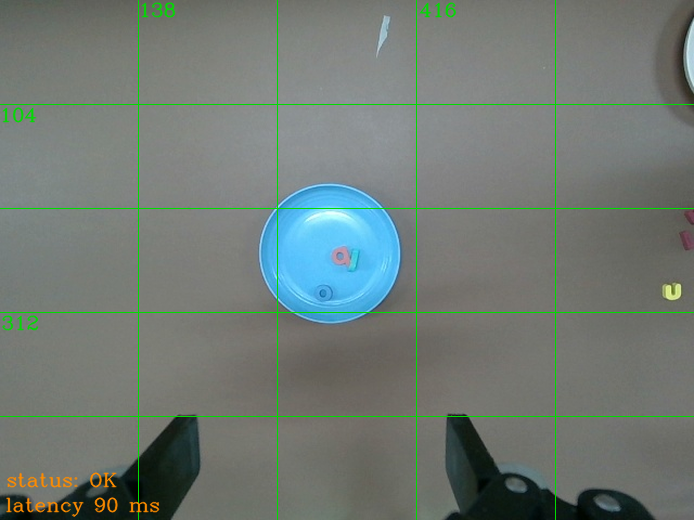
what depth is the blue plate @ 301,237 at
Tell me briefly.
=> I'd estimate 60.4 centimeters.
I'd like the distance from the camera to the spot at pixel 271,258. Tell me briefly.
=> Depth: 59.9 centimeters.
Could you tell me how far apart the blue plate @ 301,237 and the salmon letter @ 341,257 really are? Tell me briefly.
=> Around 6.4 centimeters, point to point.
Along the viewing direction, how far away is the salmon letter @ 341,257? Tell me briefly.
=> Somewhere near 60.8 centimeters.
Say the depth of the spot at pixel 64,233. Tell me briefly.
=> 60.8 centimeters or so.
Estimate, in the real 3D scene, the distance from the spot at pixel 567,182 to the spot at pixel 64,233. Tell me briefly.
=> approx 73.2 centimeters
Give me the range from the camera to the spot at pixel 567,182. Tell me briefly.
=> Its depth is about 59.8 centimeters.
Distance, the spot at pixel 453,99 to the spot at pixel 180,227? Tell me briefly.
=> About 42.8 centimeters.
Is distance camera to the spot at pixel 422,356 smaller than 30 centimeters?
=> no
